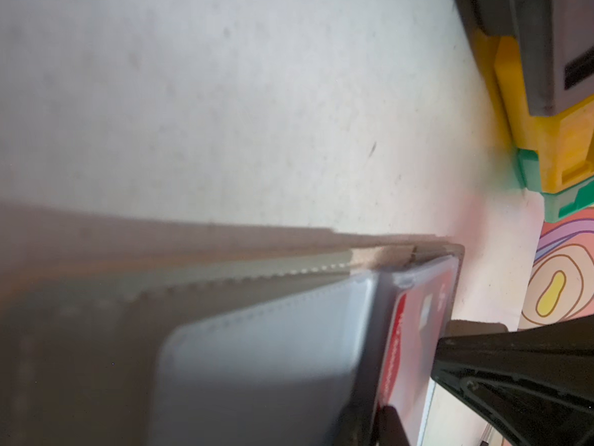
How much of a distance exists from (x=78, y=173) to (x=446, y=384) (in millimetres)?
145

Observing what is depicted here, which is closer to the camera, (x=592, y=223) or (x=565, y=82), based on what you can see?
(x=565, y=82)

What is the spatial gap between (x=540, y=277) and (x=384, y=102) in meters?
0.73

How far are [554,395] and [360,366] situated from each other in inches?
3.15

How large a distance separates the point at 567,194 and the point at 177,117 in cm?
27.4

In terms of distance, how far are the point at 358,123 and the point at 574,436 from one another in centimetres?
14.3

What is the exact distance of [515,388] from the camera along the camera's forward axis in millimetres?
114

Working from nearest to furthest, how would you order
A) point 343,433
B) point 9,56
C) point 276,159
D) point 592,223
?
point 9,56 → point 276,159 → point 343,433 → point 592,223

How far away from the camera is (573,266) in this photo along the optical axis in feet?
1.88

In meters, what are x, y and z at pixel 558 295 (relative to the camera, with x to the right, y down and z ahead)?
(0.524, 0.136, 0.583)

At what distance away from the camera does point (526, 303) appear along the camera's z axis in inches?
24.39

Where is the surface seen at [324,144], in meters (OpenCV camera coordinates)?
(0.006, -0.014, 0.065)

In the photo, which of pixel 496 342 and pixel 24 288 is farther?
pixel 496 342

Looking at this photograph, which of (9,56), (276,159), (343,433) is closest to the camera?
(9,56)

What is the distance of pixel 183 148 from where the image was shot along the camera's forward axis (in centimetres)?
4.8

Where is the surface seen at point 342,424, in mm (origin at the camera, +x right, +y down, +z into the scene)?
(12, 46, 82)

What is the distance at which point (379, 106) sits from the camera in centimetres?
7.5

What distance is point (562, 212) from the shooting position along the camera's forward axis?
273 mm

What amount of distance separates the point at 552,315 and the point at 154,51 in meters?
0.78

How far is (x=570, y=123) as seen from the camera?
0.12m

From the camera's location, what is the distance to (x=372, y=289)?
0.09 metres

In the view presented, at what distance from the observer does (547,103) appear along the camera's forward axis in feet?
0.33

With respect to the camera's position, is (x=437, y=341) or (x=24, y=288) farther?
(x=437, y=341)
